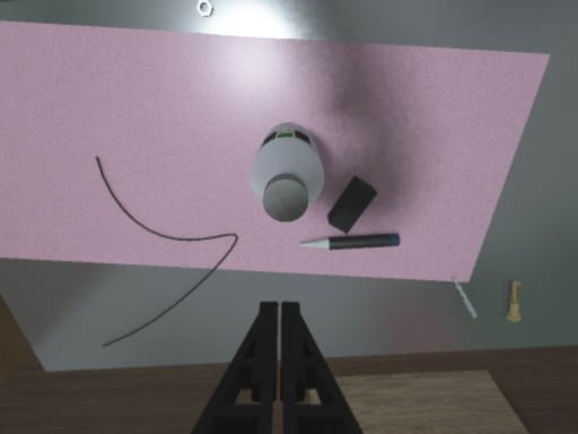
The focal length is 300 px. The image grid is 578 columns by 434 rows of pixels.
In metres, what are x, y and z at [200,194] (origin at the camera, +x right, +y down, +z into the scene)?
(-0.109, -0.027, 0.373)

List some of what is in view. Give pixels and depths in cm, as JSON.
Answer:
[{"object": "box", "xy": [351, 205], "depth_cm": 34.7}, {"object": "bottle", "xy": [287, 161], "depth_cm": 21.6}, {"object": "marker", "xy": [356, 242], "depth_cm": 37.9}, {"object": "bolt", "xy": [515, 303], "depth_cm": 42.1}, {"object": "nut", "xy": [200, 8], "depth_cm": 29.0}]

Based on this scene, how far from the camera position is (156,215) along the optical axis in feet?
1.26

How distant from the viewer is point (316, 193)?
0.24 meters

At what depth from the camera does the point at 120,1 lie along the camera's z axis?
29.3cm

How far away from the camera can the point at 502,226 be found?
0.39 meters

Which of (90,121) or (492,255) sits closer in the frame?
(90,121)

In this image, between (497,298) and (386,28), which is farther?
(497,298)

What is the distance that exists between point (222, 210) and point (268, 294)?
0.14 meters

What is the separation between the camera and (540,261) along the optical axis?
0.41 metres

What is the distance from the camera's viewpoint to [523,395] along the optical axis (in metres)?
1.43

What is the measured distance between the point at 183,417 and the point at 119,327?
4.539 ft

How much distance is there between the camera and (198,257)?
409 mm

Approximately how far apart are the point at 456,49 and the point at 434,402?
54.62 inches

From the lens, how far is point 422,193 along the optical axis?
36.9 centimetres

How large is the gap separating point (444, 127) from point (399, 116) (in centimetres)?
5.3

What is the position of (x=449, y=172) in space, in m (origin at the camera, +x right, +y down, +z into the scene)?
(0.190, -0.053, 0.357)

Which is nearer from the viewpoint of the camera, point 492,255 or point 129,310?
point 492,255
